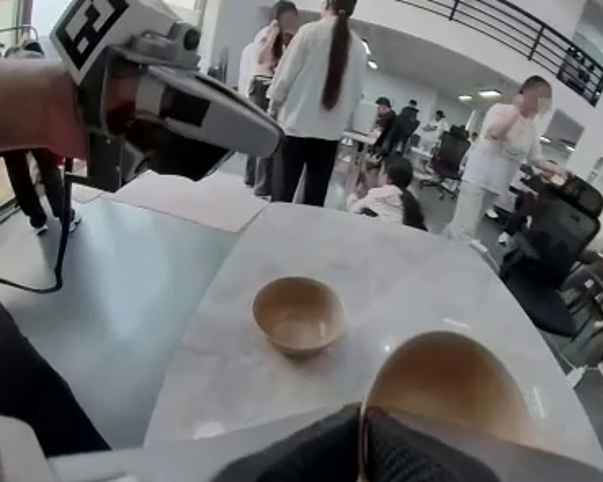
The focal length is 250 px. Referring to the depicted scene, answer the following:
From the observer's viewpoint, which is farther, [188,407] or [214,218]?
[214,218]

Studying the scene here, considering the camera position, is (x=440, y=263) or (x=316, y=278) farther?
(x=440, y=263)

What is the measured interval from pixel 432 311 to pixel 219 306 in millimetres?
363

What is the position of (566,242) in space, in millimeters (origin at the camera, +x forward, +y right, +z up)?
(1010, 1637, 72)

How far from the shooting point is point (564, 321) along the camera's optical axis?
2.808ft

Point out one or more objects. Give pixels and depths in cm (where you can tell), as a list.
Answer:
- held bowl [448,378]
- loose bowl [298,316]: 34.3 cm

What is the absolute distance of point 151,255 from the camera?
1.610m

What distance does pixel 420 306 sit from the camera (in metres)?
0.403

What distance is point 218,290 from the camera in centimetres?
37.9

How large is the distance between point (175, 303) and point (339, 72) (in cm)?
149.7

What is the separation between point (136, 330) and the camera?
113.5 centimetres

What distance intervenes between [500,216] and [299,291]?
4.302m

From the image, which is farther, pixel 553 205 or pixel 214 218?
pixel 214 218

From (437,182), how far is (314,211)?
4.534 meters

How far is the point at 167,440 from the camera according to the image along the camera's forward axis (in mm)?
195

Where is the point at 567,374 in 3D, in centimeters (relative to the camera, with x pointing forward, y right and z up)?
(97.4, 195.3, -94.5)

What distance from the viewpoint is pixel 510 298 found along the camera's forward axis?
468mm

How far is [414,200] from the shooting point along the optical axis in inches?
53.04
